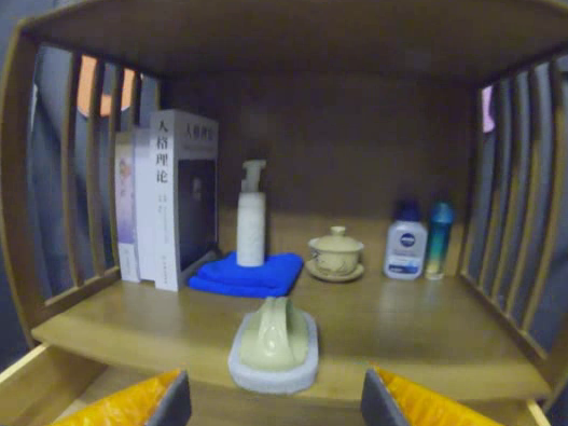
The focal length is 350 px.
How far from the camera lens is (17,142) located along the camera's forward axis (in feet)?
0.866

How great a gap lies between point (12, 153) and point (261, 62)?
0.367m

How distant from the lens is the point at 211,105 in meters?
0.570

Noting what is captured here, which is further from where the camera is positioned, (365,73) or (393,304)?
(365,73)

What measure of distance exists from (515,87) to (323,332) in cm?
41.5

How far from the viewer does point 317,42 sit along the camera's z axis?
1.255 feet

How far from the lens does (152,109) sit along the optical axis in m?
0.542

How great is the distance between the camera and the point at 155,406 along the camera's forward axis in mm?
100

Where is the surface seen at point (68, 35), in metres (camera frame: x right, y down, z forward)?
(-0.250, -0.247, 0.291)

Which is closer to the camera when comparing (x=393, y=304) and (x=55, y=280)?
(x=393, y=304)

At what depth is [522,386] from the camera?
0.712ft

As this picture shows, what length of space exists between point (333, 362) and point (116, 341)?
0.713 ft

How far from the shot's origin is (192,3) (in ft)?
0.895

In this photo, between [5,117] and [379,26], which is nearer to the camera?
[5,117]

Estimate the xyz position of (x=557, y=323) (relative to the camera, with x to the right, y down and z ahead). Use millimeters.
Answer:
(735, 315, 659)

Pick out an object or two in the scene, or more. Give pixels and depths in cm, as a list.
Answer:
- bench (405, 338): 33.4 cm
- saucer (349, 277): 49.8 cm
- white pump bottle (251, 217): 53.7 cm
- folded blue cloth (247, 276): 46.6 cm
- wooden shelf roof (320, 15): 30.3 cm

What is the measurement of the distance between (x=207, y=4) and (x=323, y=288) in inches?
17.26

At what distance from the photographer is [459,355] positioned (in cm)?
28.9
